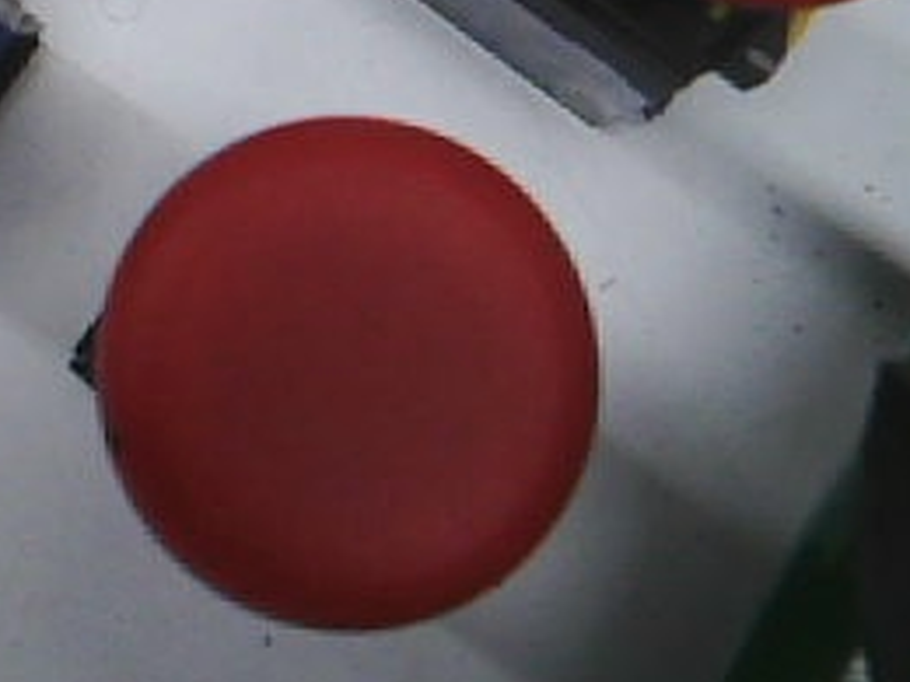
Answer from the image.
the red button @ column 344, row 354 - width ... 38 millimetres
